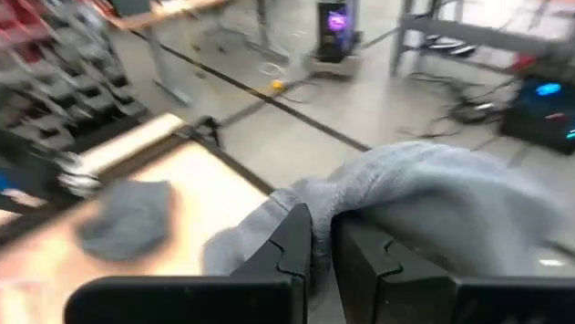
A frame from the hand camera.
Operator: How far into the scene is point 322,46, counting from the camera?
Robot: 2.86 m
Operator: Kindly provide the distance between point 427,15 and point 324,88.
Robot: 1.09 m
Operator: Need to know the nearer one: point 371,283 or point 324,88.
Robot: point 371,283
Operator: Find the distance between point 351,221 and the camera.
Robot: 0.09 m
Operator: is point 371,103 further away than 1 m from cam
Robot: yes
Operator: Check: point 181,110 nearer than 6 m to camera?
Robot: yes
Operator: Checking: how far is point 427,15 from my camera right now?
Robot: 2.55 m
